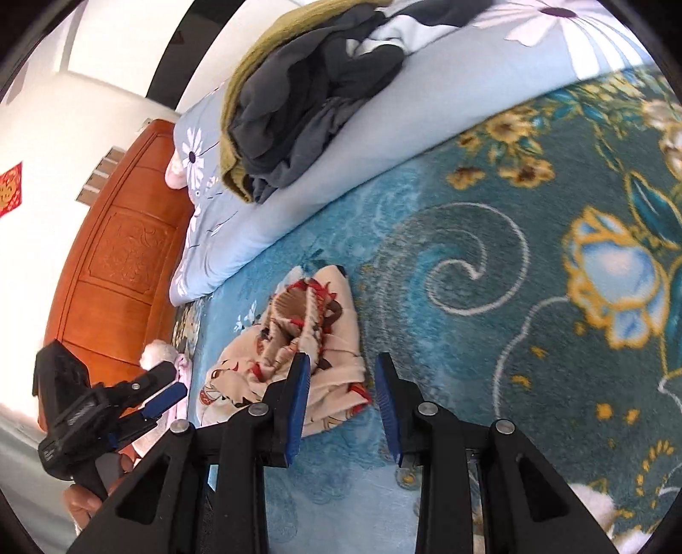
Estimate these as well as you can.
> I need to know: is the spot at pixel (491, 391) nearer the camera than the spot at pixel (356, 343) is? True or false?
True
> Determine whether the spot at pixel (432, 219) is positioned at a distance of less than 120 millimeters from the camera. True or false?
False
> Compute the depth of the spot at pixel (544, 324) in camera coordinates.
113 millimeters
